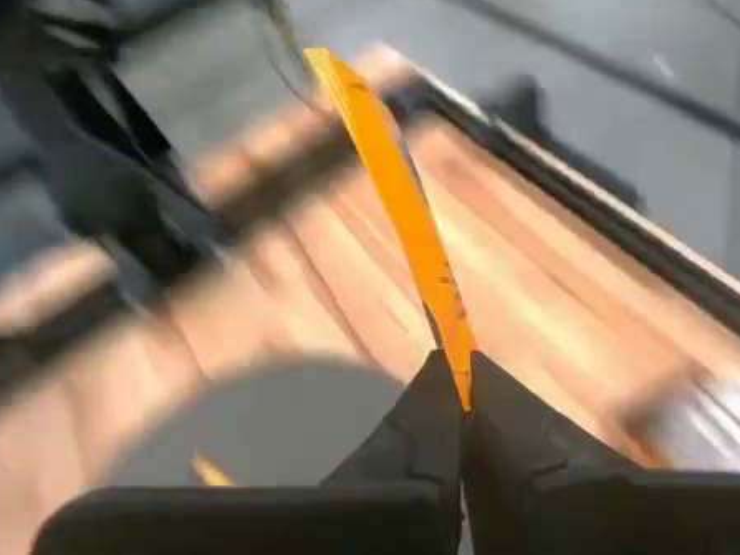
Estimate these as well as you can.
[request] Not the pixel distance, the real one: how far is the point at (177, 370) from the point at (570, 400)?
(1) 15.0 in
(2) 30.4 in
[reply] (1)
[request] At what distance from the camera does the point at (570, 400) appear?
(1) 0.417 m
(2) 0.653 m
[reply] (1)
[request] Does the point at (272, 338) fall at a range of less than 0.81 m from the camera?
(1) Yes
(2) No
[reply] (1)
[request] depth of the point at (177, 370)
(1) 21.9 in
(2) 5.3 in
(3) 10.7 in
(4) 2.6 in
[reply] (1)
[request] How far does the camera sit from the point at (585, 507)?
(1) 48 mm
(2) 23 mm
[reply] (1)
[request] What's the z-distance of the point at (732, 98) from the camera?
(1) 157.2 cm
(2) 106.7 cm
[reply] (1)
